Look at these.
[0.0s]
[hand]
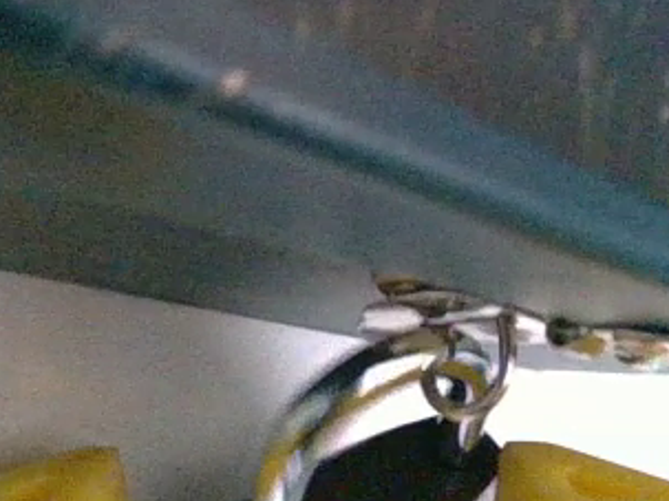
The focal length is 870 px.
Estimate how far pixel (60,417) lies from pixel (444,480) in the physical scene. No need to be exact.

~4 centimetres

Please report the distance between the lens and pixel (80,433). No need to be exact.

~10 centimetres

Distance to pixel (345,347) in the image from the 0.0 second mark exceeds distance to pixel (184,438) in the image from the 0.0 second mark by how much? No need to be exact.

~2 centimetres

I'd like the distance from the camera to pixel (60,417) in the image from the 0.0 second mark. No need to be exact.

~10 centimetres

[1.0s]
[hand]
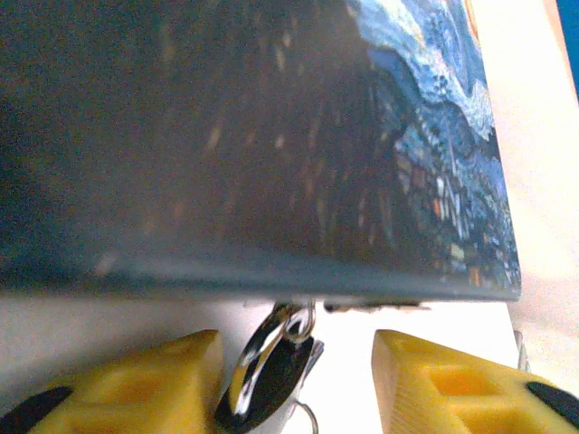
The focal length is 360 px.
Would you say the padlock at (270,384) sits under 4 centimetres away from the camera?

no

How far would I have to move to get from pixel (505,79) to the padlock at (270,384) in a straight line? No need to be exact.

~56 centimetres

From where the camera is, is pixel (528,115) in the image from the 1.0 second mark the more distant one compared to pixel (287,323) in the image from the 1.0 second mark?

yes

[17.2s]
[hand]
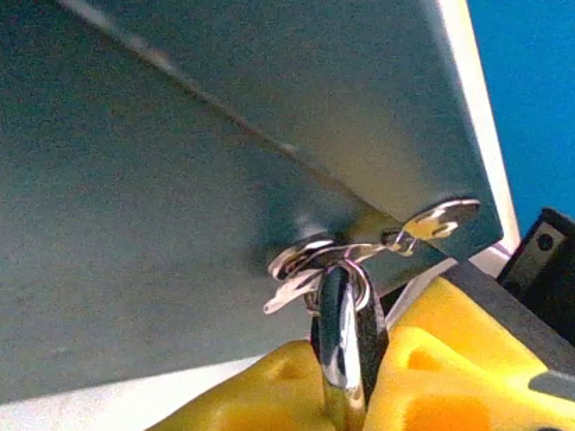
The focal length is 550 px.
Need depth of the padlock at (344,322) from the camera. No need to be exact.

~8 centimetres

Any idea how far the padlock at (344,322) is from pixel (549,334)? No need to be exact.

~9 centimetres

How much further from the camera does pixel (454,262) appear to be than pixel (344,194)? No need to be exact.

~7 centimetres

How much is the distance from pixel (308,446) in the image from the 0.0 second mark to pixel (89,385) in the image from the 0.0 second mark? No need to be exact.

~3 centimetres

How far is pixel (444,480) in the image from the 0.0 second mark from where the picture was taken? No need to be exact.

~10 centimetres

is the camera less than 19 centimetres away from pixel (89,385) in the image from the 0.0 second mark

yes

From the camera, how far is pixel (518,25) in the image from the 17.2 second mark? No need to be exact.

~54 centimetres

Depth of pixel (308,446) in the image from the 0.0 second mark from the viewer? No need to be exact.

~9 centimetres

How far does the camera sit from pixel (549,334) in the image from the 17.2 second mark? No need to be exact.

~14 centimetres

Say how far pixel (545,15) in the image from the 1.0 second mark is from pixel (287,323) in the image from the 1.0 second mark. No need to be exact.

~57 centimetres

